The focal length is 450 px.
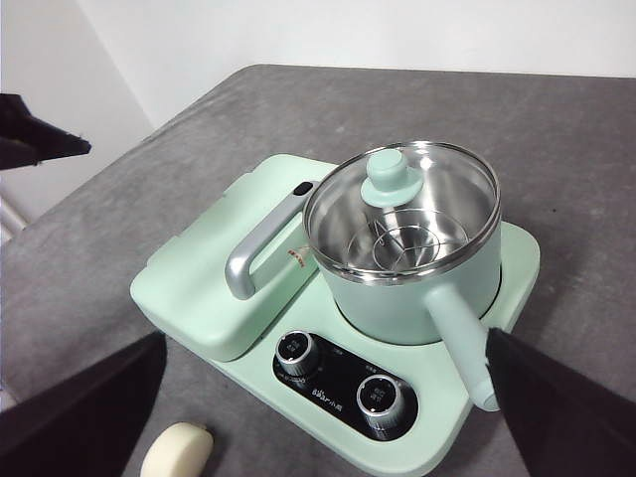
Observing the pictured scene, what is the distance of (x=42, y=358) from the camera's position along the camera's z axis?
559mm

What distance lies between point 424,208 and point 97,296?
47.1cm

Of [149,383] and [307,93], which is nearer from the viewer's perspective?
[149,383]

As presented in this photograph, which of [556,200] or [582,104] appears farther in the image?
[582,104]

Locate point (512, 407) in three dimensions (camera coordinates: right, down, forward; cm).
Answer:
(4.4, 4.1, 10.8)

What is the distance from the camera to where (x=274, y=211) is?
427mm

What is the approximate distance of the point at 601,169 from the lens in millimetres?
516

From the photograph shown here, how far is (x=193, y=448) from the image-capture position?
1.272 ft

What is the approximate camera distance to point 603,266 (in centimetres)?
42.8

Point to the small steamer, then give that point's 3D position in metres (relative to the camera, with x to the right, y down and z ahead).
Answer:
(402,239), at (0.066, 0.002, 0.383)

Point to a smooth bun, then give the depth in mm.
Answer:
[180, 452], 376 mm

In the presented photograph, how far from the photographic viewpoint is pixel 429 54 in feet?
2.58

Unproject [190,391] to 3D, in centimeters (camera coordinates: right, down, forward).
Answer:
(-13.9, 15.9, 46.3)

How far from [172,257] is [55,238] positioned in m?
0.40

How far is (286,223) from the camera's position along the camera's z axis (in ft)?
1.39

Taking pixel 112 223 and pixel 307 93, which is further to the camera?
pixel 307 93

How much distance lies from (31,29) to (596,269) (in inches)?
58.16

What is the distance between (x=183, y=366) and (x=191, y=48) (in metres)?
0.96

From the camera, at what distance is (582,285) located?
42.1cm
